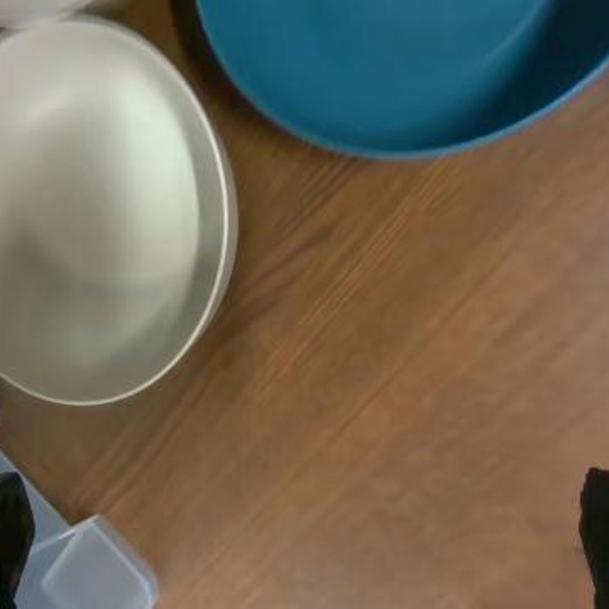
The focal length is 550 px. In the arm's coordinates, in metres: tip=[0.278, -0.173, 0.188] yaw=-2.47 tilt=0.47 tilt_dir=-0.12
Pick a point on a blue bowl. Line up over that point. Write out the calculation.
Blue bowl: at (395, 78)
Spot straight below the gripper: (427, 336)
Error right in the picture ≈ -0.018 m
Error up in the picture ≈ 0.127 m
Picture right, in the arm's axes = (cos(yaw), sin(yaw)) = (cos(-2.47), sin(-2.47)) = (-0.783, -0.622)
Picture up, in the arm's axes = (-sin(yaw), cos(yaw)) = (0.622, -0.783)
Move = error right · picture right + error up · picture up = -0.018 · (-0.783, -0.622) + 0.127 · (0.622, -0.783) = (0.093, -0.088) m
Target = tip + move = (0.278, -0.173) + (0.093, -0.088) = (0.371, -0.261) m
Distance to move = √(0.093² + (-0.088)²) = 0.128 m
Already lined up (within 0.02 m)? 0.128 ≥ 0.02, so no
